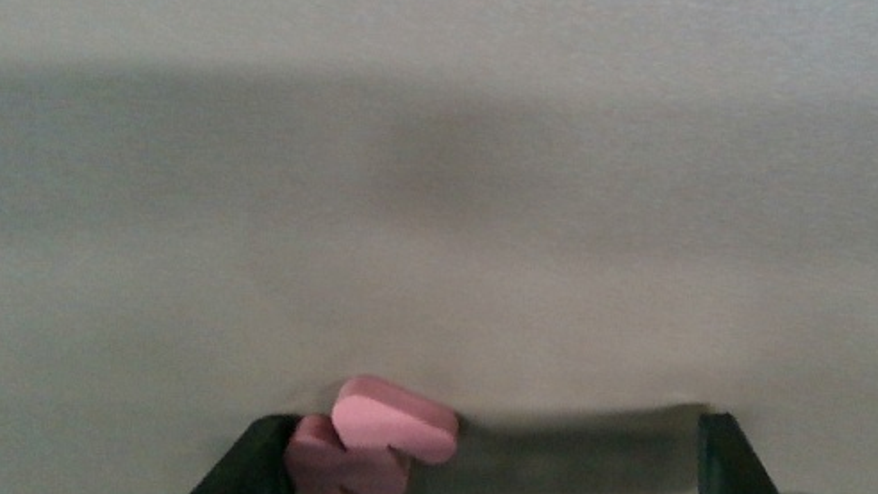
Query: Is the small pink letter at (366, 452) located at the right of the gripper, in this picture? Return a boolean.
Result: False
